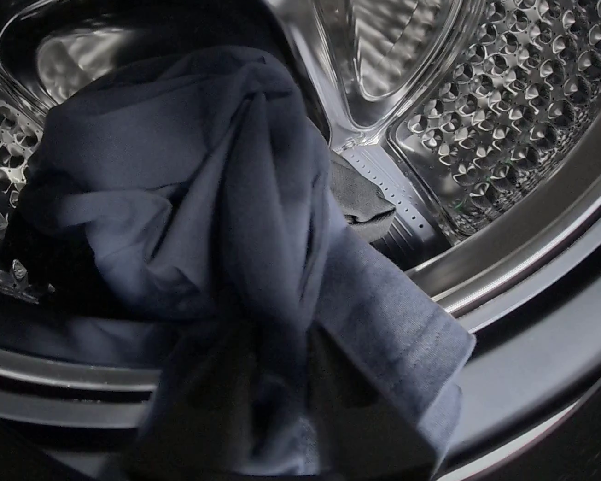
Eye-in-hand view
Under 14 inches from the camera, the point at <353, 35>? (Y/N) Y
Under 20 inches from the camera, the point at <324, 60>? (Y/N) Y
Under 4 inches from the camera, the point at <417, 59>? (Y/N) N
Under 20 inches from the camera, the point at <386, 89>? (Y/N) Y
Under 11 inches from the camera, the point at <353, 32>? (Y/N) Y
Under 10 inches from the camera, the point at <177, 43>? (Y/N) Y
